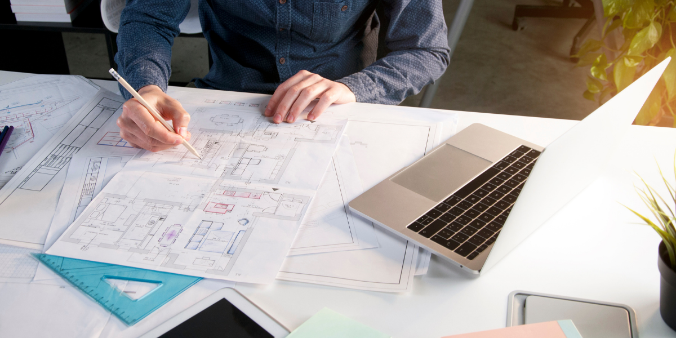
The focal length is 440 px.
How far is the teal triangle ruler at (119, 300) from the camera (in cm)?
52.3
